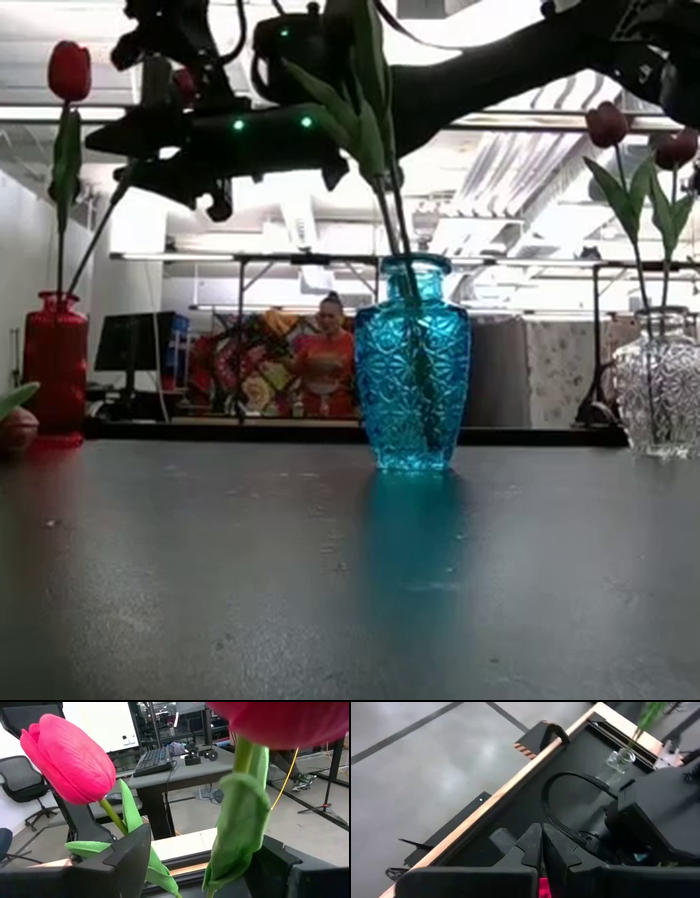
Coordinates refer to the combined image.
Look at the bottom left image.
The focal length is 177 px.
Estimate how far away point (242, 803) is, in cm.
6.1
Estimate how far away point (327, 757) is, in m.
3.12
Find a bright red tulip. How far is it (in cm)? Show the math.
Pixel: (66, 756)
Opposite edges: (46, 777), (92, 739)
Size in pixels = √((92 - 46)² + (777 - 739)²) = 60 px
Real size ≈ 2.7 cm
Distance from the camera = focal length · real size / size in pixels = 177 · 2.7 / 60 = 8.0 cm
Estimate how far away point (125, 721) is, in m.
2.57
